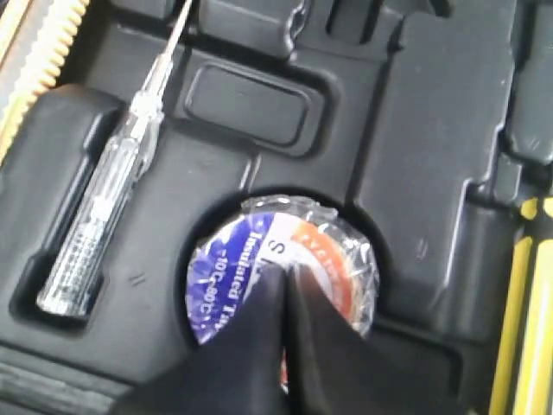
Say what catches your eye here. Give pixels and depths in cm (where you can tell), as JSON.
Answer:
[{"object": "tape roll", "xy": [225, 269], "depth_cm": 11.6}, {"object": "clear tester screwdriver", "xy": [104, 208]}]

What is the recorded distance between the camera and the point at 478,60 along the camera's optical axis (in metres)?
0.145

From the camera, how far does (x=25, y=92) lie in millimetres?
130

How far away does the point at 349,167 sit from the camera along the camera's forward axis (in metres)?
0.137

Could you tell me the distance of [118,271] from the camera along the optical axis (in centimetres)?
12.0

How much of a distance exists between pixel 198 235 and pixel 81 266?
33 millimetres

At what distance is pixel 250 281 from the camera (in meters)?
0.116

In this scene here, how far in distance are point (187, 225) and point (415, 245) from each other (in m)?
0.068

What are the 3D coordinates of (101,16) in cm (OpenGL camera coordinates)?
(-5.9, 5.8, -14.5)

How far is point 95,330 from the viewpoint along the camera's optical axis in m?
0.115

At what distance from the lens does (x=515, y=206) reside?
0.473 ft

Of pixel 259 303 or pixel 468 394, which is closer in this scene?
pixel 259 303

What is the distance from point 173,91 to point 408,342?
0.109 m

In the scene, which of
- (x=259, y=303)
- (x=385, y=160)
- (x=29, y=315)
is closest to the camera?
(x=259, y=303)

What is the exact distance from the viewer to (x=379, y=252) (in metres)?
0.130

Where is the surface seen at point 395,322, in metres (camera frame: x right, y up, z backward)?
(0.037, -0.041, -0.132)

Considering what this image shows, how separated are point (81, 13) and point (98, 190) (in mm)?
62
